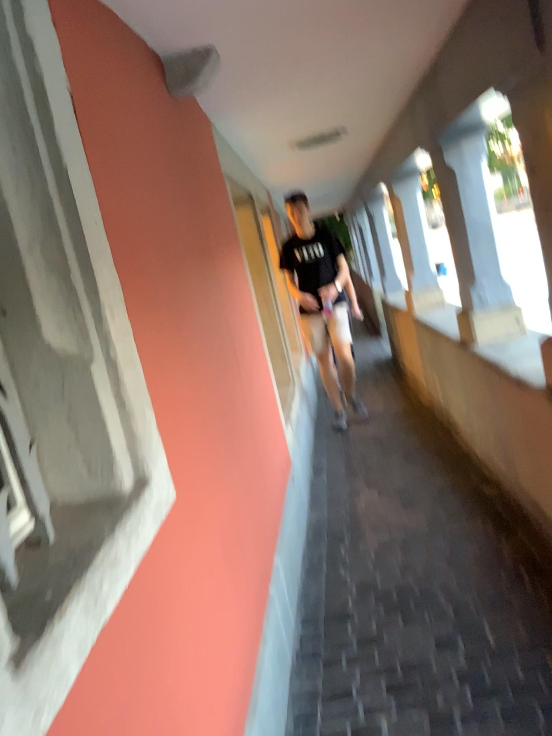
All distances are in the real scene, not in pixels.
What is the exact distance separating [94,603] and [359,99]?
3.09 m

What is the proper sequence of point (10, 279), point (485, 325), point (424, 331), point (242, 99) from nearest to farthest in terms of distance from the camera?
point (10, 279) < point (242, 99) < point (485, 325) < point (424, 331)

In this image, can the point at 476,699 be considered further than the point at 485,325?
No

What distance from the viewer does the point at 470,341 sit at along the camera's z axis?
3.61 m

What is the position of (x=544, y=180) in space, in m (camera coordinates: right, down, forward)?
(0.88, -0.61, 2.16)

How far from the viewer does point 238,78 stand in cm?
261

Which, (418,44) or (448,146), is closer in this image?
(418,44)

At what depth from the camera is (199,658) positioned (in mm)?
1398

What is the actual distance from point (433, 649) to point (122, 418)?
149 cm

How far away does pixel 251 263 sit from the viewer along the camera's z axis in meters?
4.37

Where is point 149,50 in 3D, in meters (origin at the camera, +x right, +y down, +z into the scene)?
(-0.37, -0.93, 1.95)

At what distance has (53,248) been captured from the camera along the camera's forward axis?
4.12 ft

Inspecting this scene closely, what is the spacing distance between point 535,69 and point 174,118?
113 centimetres

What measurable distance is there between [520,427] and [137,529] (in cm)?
204

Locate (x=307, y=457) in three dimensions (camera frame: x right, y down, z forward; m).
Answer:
(0.19, 0.57, 4.15)

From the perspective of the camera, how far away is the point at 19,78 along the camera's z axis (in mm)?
1210

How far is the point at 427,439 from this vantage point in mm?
4472

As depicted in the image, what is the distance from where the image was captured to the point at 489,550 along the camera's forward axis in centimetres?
279

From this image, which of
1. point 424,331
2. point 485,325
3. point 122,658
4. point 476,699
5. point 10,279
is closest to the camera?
point 122,658

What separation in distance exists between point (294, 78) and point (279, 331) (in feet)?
6.95

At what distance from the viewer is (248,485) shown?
2331 millimetres

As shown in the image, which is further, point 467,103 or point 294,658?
point 467,103

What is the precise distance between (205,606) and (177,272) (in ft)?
2.95
